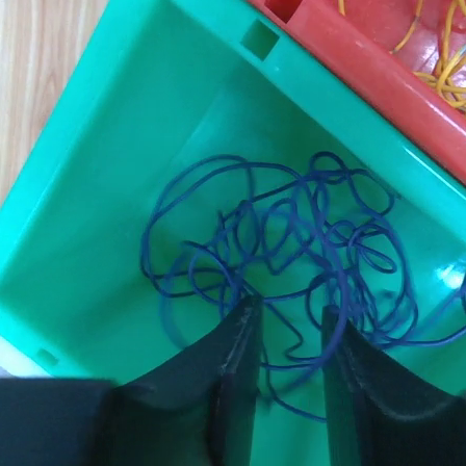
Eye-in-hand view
Determine whether the green plastic bin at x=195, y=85 is positioned to the right of the gripper in the frame.
A. No
B. Yes
=> A
How far away along the pointing direction is the green plastic bin from the gripper fingertips?
A. 2.9 cm
B. 5.6 cm
=> B
